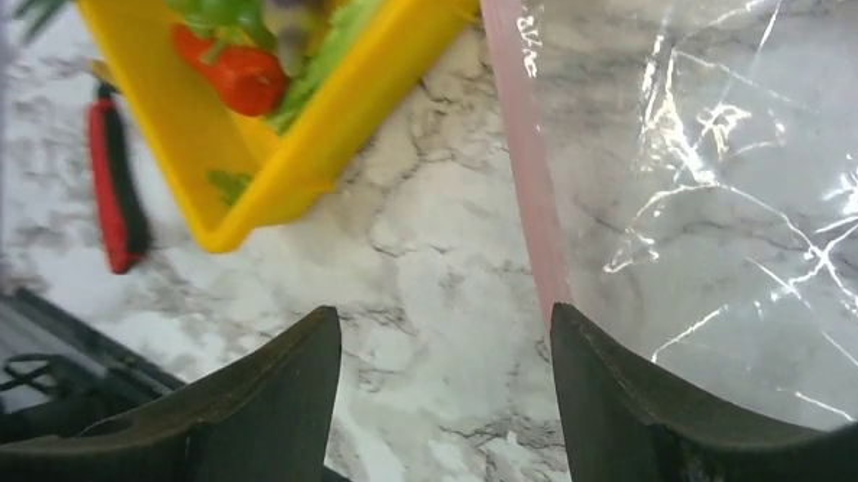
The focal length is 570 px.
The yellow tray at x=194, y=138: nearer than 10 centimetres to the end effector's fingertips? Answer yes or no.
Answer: No
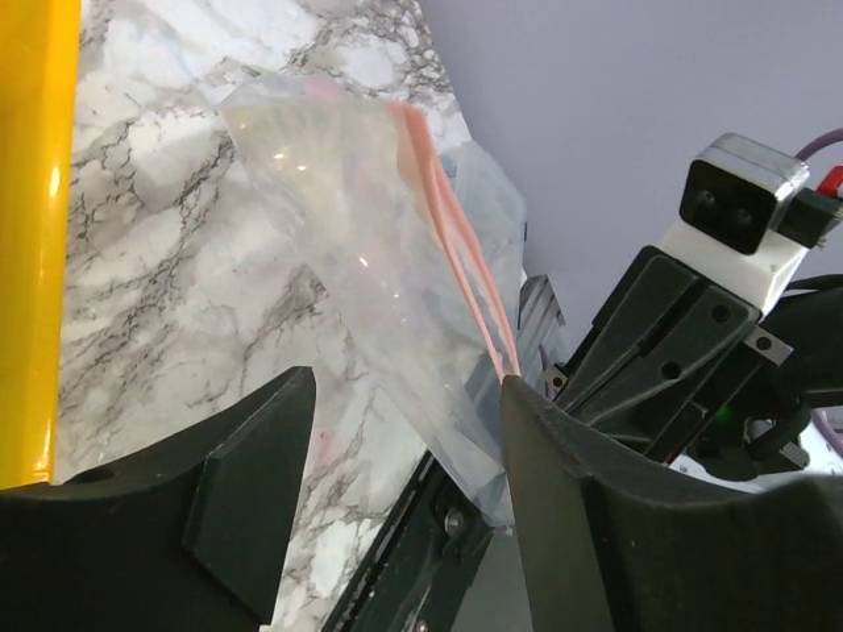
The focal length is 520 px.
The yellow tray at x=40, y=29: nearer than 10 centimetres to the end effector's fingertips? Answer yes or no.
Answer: No
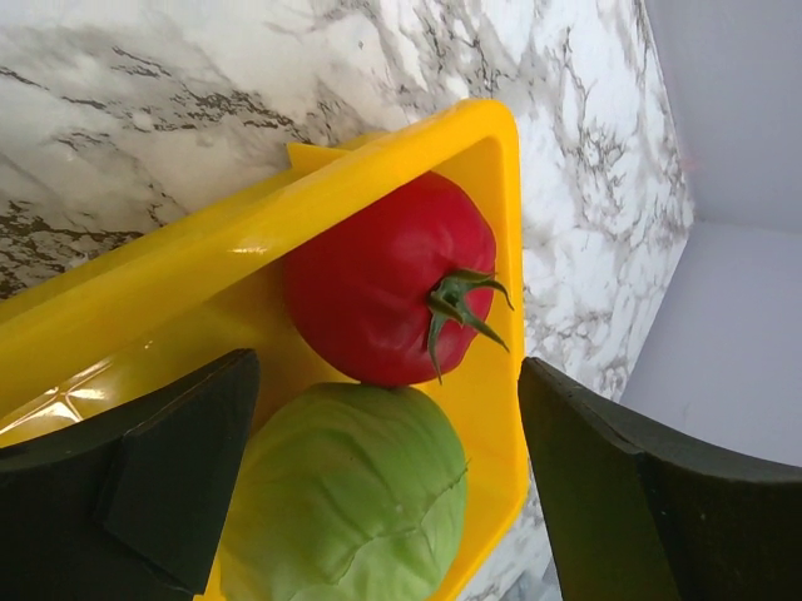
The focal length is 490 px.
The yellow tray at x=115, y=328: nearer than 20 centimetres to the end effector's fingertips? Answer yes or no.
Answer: Yes
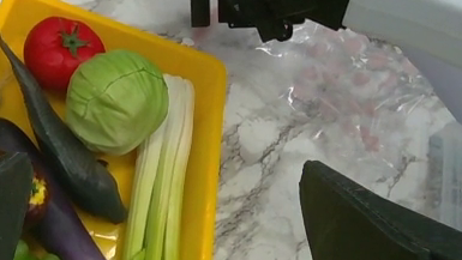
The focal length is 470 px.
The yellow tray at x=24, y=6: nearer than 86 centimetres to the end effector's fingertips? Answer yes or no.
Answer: Yes
